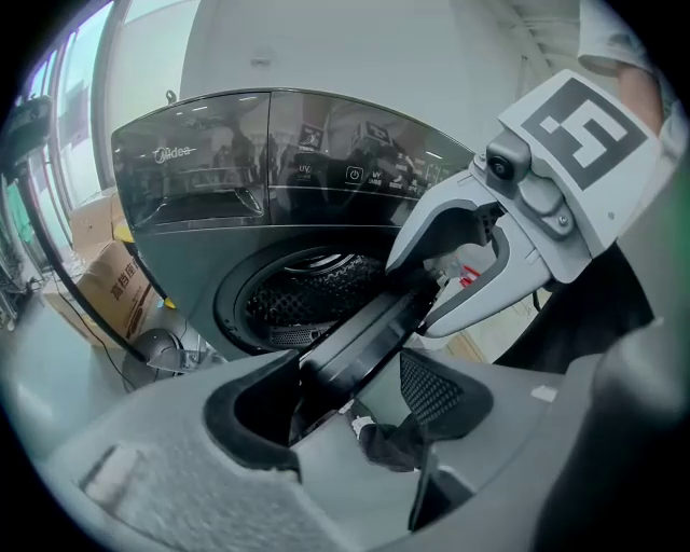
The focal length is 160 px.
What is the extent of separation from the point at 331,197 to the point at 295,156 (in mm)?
56

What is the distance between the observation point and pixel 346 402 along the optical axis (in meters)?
0.086

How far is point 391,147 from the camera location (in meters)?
0.147

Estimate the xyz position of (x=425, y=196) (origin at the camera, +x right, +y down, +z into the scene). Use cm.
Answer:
(6.7, -6.6, 12.5)

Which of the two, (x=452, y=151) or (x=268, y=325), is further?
(x=268, y=325)

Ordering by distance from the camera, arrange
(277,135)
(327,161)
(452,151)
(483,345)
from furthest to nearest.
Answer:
(483,345) > (452,151) > (327,161) > (277,135)

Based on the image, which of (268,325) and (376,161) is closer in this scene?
(376,161)

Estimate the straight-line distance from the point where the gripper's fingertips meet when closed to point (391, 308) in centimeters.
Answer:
3.7

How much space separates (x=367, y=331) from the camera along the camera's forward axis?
0.106 m

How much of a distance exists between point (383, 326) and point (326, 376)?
50mm

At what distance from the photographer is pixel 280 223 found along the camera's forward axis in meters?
0.173

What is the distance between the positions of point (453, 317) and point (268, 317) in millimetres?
431

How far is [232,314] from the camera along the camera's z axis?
0.871 feet

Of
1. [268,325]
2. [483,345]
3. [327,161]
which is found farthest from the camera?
[483,345]

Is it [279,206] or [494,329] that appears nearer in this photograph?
[279,206]

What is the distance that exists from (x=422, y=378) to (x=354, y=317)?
6.0 centimetres

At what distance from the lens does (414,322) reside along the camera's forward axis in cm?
11.0

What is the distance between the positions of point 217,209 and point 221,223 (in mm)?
17

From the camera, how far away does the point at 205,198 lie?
12.7cm

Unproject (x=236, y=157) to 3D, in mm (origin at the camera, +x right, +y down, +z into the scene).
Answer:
(-102, -107, 115)

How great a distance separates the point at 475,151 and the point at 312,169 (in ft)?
0.801

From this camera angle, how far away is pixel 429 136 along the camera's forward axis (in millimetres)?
146

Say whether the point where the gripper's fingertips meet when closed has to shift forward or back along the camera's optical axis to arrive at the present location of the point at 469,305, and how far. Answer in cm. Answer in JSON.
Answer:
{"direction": "back", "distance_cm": 2.0}

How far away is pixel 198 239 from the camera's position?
153 millimetres

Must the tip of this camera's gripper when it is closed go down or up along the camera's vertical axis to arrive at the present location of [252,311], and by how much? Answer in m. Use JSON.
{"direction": "down", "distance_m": 0.042}

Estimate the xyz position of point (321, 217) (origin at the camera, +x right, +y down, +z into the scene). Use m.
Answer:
(-0.029, -0.065, 0.182)

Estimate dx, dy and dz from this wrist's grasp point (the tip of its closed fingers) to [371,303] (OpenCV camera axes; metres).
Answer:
(0.010, -0.031, 0.009)
